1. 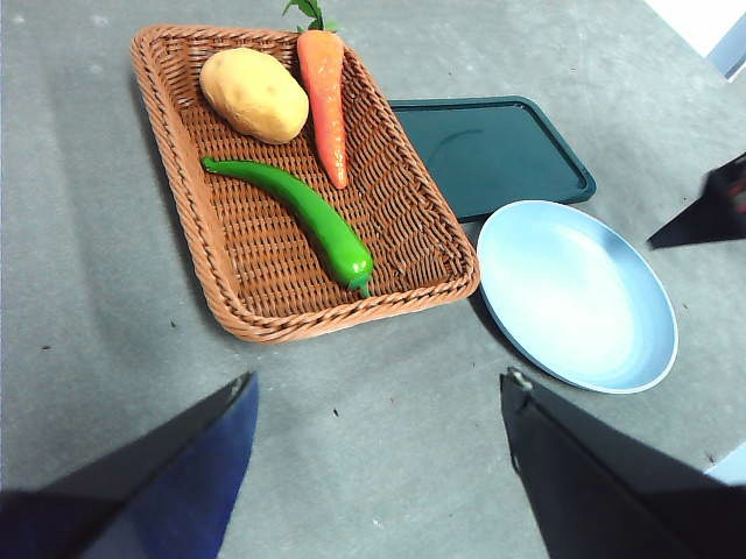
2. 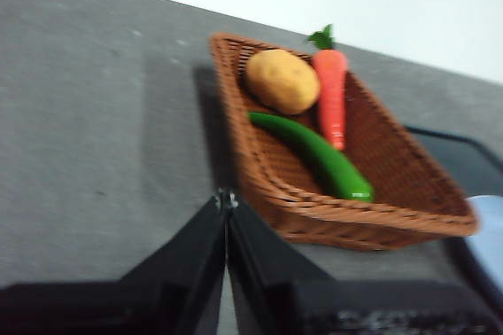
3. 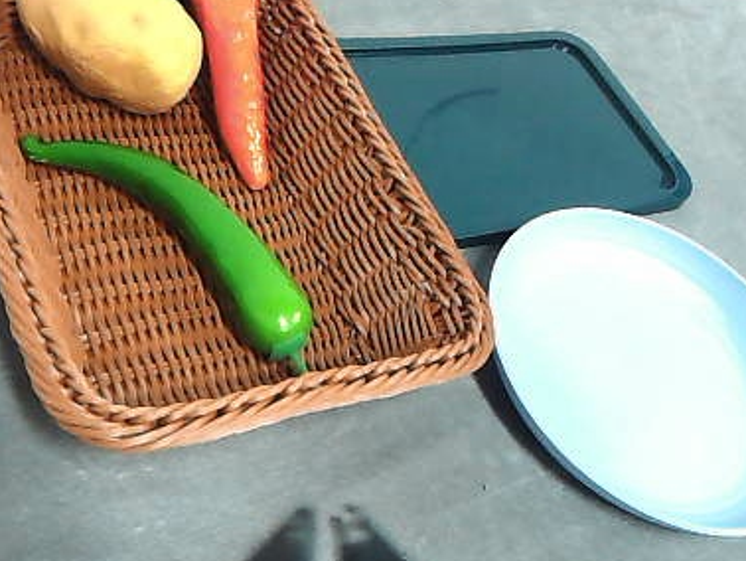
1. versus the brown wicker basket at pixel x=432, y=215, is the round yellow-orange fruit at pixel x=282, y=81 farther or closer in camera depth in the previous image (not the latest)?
Farther.
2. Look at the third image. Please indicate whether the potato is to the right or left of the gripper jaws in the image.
Left.
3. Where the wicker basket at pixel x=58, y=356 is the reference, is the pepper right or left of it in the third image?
Right.
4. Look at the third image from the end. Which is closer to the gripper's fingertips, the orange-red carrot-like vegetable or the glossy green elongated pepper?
The glossy green elongated pepper.
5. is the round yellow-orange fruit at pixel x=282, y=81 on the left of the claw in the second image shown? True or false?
False.
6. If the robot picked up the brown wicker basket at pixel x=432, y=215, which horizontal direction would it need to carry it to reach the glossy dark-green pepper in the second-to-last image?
Left.
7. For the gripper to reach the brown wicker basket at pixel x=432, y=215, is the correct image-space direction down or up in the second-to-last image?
Down.
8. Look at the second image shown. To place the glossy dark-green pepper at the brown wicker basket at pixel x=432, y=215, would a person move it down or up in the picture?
Down.
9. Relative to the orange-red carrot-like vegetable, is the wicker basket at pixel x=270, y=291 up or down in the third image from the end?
Down.
